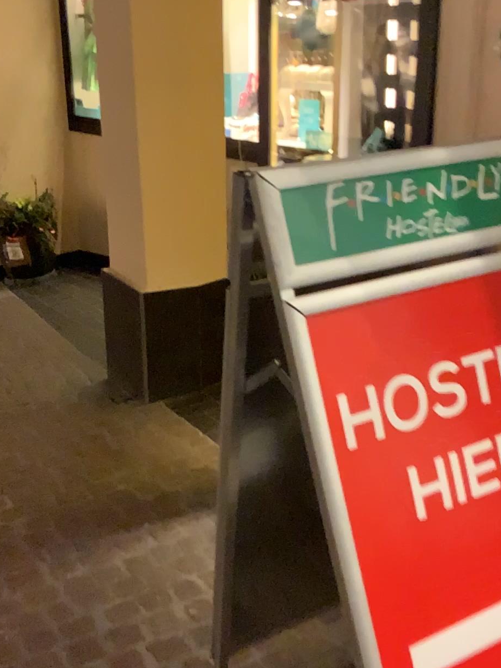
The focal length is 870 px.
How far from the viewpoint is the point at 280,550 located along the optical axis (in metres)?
2.25

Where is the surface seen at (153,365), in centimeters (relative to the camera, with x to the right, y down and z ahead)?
(-41, 14, 368)

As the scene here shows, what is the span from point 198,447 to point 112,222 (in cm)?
100

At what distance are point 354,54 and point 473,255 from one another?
89cm

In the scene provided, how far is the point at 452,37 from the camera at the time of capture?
1834mm

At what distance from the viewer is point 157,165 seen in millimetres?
3440

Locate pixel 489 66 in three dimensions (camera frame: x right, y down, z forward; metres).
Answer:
(0.48, -0.53, 1.78)

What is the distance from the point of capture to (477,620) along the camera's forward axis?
4.72 ft

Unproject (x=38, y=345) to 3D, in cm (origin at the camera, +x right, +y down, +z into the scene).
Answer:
(-115, 6, 470)

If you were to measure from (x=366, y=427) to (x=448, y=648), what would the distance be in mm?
400

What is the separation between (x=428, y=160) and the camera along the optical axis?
1478 millimetres

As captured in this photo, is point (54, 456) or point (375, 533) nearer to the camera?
point (375, 533)

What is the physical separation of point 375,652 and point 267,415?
1.31m

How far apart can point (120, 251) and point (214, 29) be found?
0.94 m

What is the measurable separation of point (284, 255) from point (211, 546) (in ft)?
4.68

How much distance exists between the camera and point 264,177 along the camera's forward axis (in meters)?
1.30

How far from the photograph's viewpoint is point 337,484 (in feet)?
4.32

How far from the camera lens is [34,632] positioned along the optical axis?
2.19 meters

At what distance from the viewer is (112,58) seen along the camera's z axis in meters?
3.33
